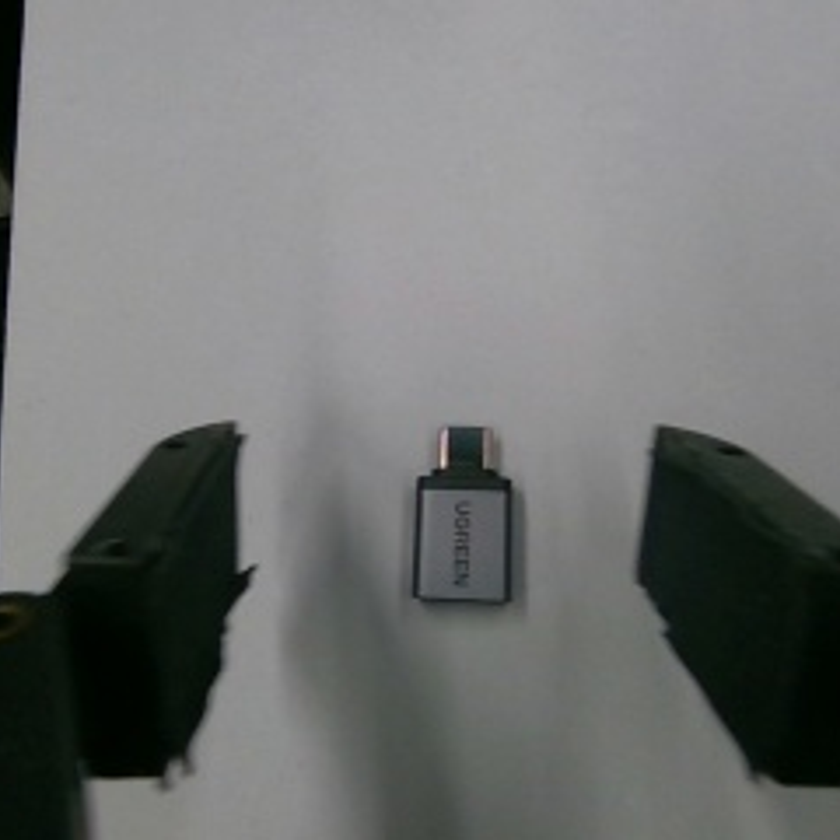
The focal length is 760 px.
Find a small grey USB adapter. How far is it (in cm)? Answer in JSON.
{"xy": [463, 523], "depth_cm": 11.2}
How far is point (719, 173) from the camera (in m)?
0.128
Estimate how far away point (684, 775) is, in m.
0.105
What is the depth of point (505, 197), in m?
0.132
